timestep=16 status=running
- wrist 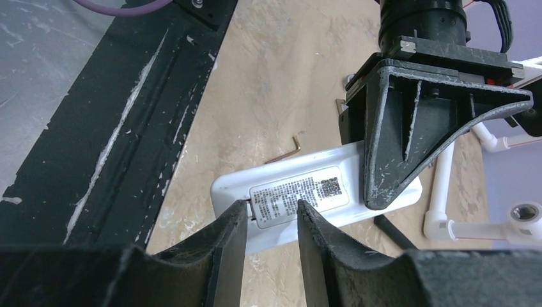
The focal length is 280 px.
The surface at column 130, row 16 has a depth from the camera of 29.0 cm.
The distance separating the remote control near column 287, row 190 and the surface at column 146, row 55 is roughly 23.2 cm.
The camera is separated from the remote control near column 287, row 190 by 16.0 cm.
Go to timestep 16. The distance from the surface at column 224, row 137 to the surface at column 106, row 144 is 11.6 cm.
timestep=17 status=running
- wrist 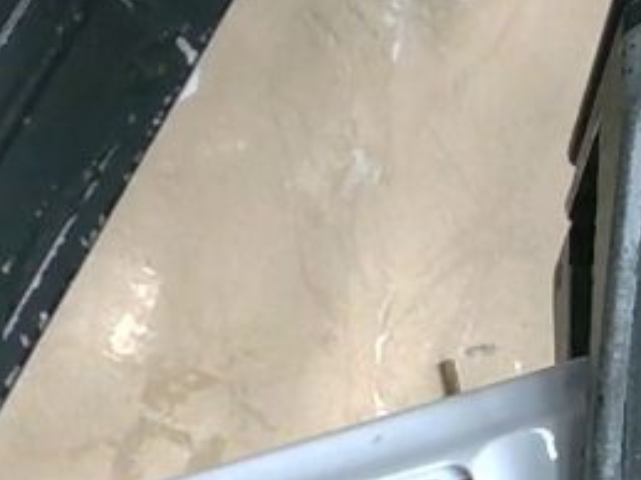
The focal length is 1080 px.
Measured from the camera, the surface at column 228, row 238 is 37.1 cm away.
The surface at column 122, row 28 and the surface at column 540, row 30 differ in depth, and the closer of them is the surface at column 122, row 28.
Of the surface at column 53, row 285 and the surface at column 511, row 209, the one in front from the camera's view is the surface at column 53, row 285.
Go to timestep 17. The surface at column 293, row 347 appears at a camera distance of 37.1 cm.
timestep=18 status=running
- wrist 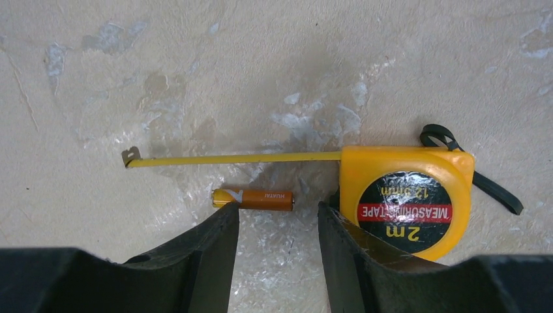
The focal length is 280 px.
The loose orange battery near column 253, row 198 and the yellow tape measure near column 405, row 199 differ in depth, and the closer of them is the yellow tape measure.
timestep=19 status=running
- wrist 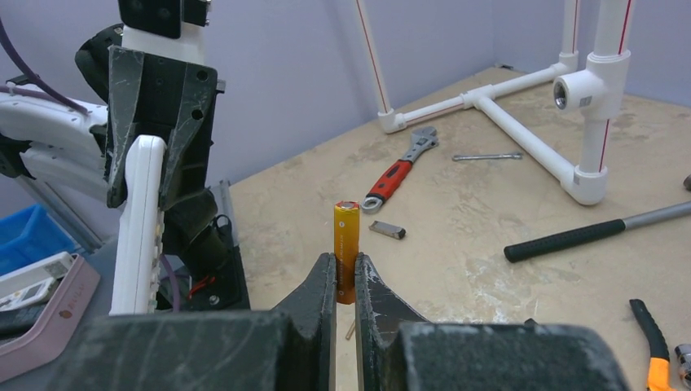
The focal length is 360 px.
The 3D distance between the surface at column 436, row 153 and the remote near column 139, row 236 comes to 51.3 cm.
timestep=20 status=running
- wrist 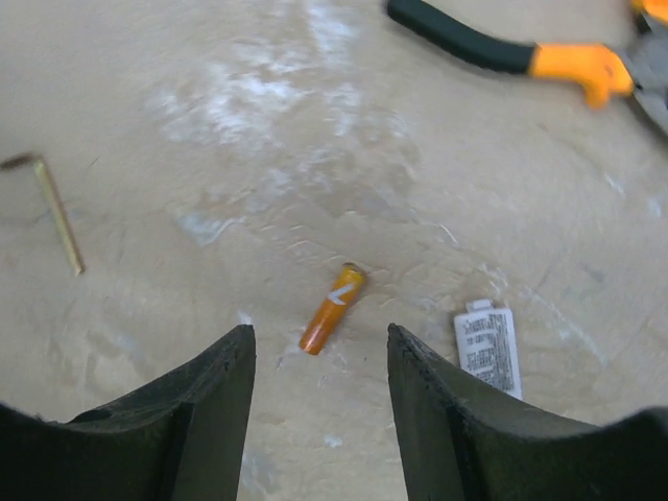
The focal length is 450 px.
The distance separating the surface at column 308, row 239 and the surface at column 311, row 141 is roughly 4.2 cm.
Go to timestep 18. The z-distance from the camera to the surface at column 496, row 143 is 13.2 cm.
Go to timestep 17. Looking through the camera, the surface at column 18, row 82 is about 35.6 cm away.
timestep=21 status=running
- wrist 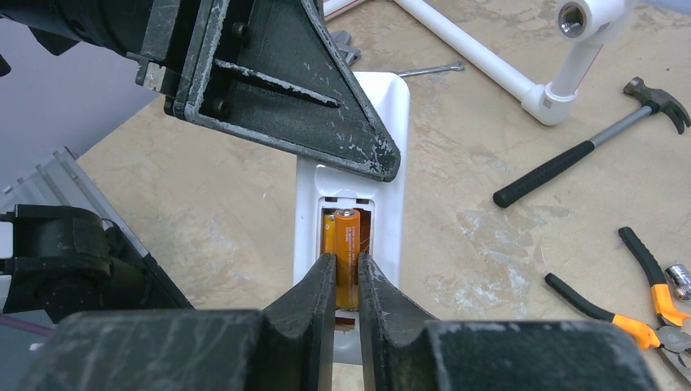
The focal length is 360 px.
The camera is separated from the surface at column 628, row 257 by 34.0 cm.
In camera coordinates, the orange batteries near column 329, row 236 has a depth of 15.3 cm.
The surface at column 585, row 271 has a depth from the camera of 33.9 cm.
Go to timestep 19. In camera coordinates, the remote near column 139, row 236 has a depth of 20.9 cm.
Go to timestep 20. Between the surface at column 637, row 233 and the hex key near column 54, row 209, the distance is 25.6 cm.
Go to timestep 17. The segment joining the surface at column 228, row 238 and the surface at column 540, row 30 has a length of 15.8 cm.
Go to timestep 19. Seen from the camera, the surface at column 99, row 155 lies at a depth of 40.5 cm.
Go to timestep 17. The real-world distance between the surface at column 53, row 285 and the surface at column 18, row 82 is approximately 6.9 cm.
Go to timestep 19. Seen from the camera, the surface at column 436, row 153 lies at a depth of 62.8 cm.
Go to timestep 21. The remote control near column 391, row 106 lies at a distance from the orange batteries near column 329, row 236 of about 6.1 cm.
